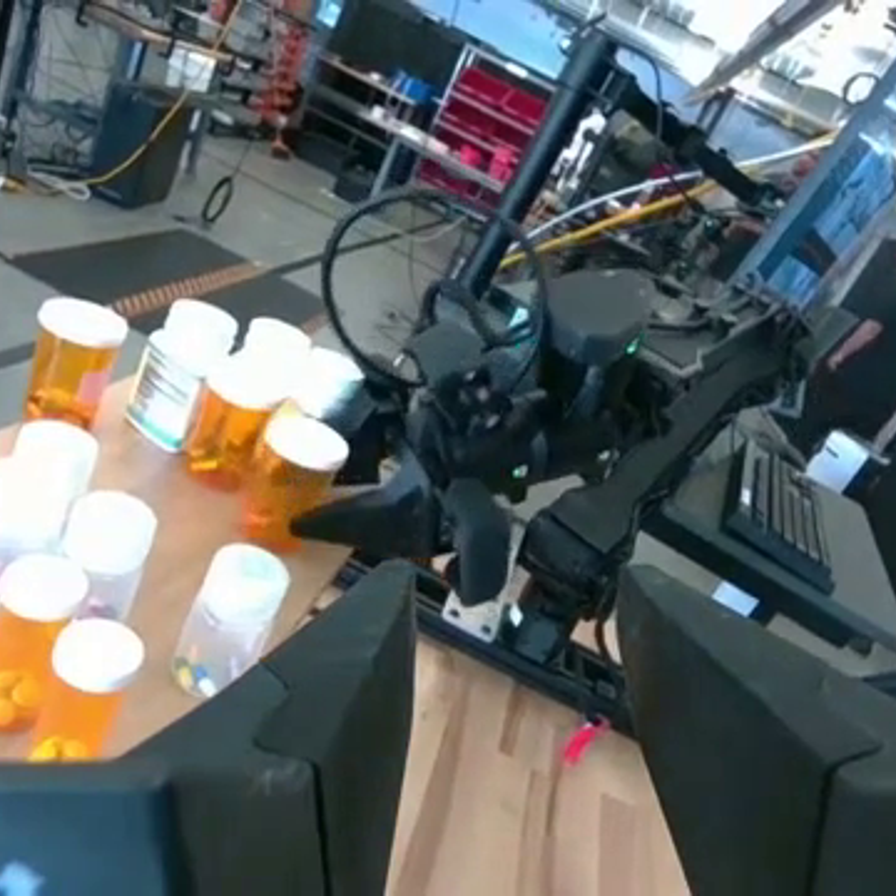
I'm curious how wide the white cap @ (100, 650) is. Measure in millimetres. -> Around 27 millimetres
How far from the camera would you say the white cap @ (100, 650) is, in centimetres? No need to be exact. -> Around 25 centimetres
